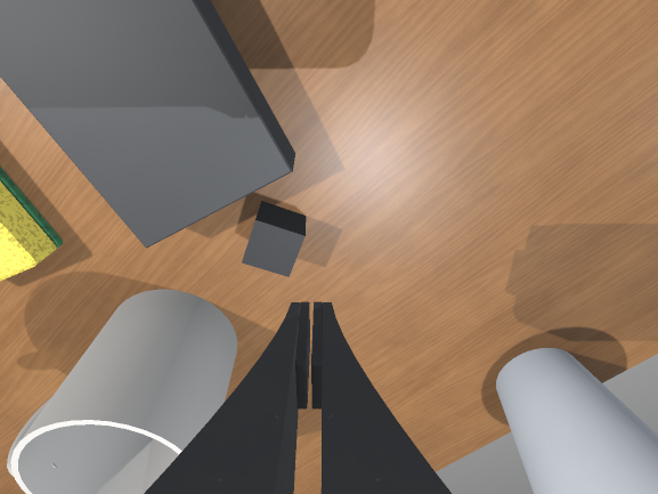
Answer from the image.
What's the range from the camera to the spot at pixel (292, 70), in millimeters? Close to 195 mm.
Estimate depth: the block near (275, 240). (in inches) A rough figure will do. Its depth is about 8 in.
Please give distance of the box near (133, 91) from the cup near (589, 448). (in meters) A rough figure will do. About 0.29 m apart.
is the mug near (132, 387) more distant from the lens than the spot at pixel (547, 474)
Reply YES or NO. NO
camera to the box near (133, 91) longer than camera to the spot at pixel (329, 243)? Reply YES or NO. NO
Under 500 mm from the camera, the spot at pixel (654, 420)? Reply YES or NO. NO
